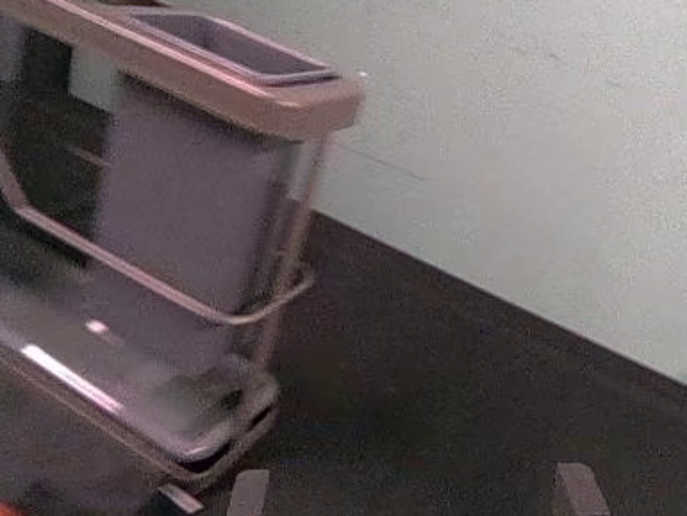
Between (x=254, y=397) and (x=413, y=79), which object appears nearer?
(x=254, y=397)

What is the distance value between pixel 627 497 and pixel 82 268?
0.298m

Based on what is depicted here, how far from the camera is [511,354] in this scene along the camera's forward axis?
1.406ft

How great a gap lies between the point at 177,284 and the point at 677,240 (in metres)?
0.599

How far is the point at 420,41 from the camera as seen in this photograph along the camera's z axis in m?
0.758

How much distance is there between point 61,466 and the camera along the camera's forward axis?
27.0 cm

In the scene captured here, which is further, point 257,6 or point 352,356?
point 257,6

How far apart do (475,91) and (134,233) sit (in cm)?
56.1

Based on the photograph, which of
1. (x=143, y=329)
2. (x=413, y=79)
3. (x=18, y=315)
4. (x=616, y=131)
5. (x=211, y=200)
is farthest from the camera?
(x=413, y=79)

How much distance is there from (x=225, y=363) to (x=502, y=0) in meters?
0.532

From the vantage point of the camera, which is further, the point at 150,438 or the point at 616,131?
the point at 616,131

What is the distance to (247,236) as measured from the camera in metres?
0.251

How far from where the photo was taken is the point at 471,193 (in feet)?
2.597

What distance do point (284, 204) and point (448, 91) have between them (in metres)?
0.538

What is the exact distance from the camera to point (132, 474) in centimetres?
27.6

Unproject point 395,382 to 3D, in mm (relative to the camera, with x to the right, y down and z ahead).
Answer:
(28, 66, 377)

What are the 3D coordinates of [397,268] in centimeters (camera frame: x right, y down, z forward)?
(3.7, 0.7, 47.9)

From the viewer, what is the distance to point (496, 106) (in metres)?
0.745

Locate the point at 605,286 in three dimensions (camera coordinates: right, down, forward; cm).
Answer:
(28.6, 3.1, 75.8)

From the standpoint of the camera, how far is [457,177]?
2.600ft

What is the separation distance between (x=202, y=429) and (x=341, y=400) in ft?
0.275

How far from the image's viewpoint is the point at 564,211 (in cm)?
75.1

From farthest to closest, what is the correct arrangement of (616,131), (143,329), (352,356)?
(616,131)
(352,356)
(143,329)
